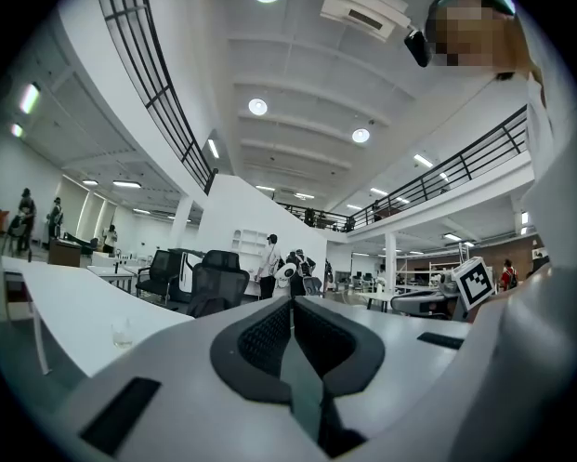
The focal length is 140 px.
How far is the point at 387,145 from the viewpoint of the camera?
163.22 inches

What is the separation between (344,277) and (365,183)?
15.839 feet

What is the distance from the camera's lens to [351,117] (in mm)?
4013

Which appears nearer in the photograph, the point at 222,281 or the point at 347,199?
the point at 222,281

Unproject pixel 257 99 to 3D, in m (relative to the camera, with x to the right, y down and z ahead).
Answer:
(-0.793, -3.418, 2.762)

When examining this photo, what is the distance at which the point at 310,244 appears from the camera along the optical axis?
4.26 m

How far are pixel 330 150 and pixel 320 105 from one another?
221.4 cm

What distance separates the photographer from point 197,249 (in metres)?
3.47

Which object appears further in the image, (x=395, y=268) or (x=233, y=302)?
(x=395, y=268)

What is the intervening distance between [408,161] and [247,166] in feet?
26.12

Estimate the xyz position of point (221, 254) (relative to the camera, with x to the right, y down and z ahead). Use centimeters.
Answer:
(-60.4, 21.2, 119.0)

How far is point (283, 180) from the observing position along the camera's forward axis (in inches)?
324.99

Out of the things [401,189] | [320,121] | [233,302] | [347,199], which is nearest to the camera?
[233,302]

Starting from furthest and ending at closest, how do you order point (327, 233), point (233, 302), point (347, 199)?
1. point (347, 199)
2. point (327, 233)
3. point (233, 302)

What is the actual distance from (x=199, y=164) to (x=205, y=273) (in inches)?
149.46

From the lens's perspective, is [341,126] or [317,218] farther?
[317,218]

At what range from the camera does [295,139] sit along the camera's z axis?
546.3 centimetres

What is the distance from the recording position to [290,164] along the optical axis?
270.39 inches

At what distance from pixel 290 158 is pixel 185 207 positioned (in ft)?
17.64

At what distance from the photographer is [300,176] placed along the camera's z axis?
301.27 inches

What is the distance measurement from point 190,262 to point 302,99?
5762 millimetres

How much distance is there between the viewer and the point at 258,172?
770.9cm

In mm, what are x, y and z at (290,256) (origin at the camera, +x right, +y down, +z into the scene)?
(53, 721, 3973)
